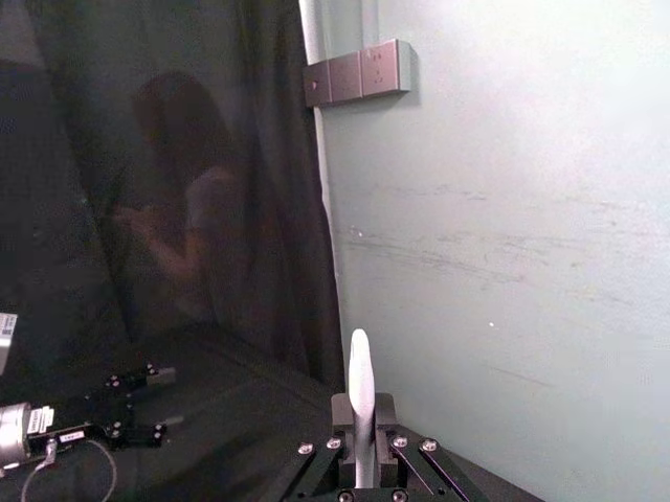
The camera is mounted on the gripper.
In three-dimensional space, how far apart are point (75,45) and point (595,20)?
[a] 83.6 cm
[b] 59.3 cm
a
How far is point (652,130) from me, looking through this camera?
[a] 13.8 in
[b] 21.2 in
b
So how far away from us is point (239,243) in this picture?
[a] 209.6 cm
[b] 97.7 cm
b
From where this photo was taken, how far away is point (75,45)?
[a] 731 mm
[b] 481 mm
a
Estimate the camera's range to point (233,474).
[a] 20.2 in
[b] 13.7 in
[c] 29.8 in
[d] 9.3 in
a
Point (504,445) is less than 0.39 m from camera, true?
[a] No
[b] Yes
a
